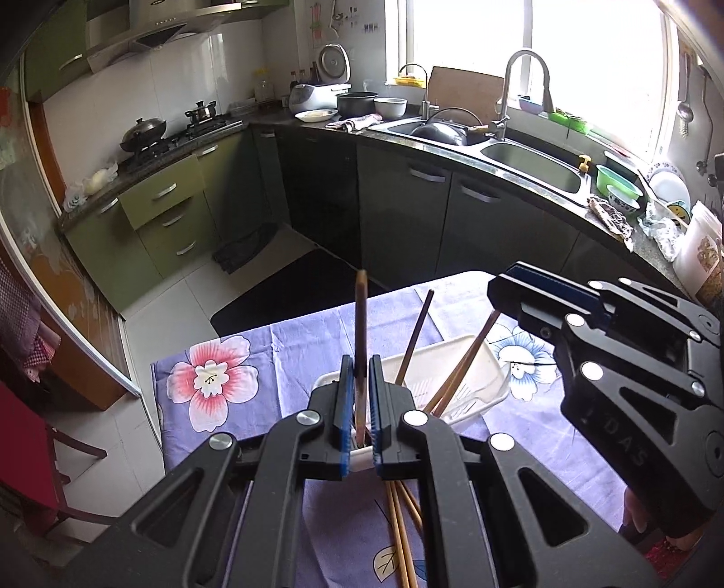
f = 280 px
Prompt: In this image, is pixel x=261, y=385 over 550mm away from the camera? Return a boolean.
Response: False

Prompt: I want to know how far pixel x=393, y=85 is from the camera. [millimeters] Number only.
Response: 1204

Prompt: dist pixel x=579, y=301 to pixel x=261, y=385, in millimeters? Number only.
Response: 382

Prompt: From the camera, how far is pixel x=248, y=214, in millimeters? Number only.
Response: 1759

